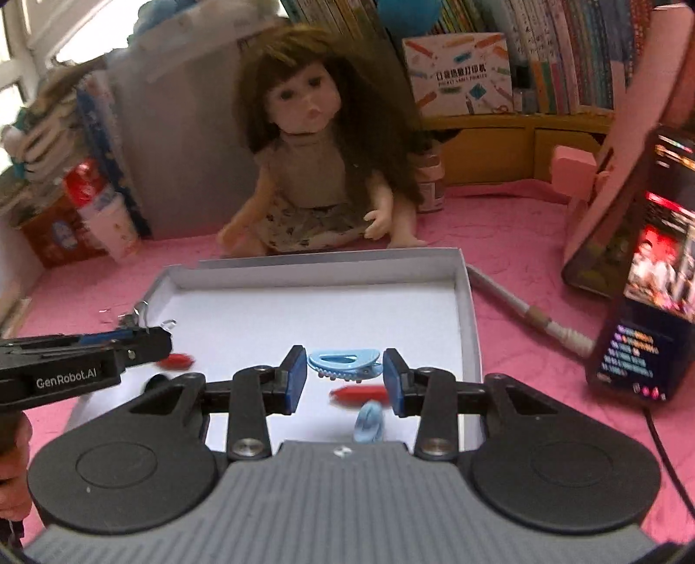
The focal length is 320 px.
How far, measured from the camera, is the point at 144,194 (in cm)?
42.5

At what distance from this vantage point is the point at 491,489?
4.2 cm

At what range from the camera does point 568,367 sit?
6.99 inches

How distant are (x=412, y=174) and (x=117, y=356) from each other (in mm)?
284

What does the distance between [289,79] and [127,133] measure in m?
0.315

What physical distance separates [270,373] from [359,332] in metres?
0.148

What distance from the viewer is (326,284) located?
0.285 metres

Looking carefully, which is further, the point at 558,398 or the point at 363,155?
the point at 363,155

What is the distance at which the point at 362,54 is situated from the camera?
245mm

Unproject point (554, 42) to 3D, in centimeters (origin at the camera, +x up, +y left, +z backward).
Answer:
(27.1, -24.4, -23.8)

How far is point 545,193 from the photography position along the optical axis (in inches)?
12.50

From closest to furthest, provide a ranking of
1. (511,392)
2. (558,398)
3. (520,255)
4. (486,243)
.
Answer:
(511,392) < (558,398) < (520,255) < (486,243)

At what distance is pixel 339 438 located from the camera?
0.184 meters

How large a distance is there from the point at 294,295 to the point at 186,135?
284 mm

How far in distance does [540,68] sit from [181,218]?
0.522m

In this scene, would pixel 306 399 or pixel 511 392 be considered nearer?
pixel 511 392

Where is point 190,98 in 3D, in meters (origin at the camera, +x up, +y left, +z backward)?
(0.235, 0.202, -0.346)

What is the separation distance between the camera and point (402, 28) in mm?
273

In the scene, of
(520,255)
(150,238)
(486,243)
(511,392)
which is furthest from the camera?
(150,238)

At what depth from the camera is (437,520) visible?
37mm

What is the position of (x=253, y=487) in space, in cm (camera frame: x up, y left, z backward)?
(-3.5, 1.5, -4.4)

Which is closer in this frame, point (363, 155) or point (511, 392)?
point (511, 392)

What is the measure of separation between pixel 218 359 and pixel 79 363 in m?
0.147
